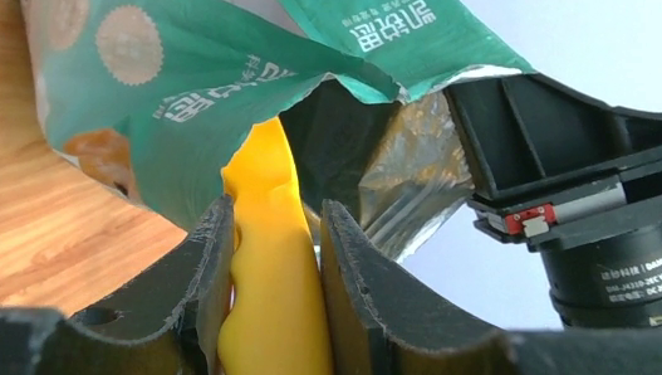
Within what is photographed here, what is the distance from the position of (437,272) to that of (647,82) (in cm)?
33.0

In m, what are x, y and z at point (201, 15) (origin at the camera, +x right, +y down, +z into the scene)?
(-0.060, -0.079, 0.242)

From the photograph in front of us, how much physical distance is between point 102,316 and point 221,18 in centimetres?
19.2

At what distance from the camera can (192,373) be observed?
0.227 feet

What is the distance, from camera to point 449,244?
0.71 meters

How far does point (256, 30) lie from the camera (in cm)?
23.1

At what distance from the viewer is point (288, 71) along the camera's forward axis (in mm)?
229

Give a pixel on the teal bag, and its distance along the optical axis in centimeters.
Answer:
(155, 55), 26.0 centimeters

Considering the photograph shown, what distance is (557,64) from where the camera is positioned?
2.144ft

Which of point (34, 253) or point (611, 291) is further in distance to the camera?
point (34, 253)

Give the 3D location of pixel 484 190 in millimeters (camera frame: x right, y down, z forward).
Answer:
(65, 1, 239)

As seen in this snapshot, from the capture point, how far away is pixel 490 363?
0.04m

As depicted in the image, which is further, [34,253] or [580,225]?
[34,253]

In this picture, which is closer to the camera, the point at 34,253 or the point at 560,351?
the point at 560,351

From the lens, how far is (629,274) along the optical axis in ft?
0.79

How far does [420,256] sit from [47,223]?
0.46 metres

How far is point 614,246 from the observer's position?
23.9 cm

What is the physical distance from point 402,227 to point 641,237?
9.7cm
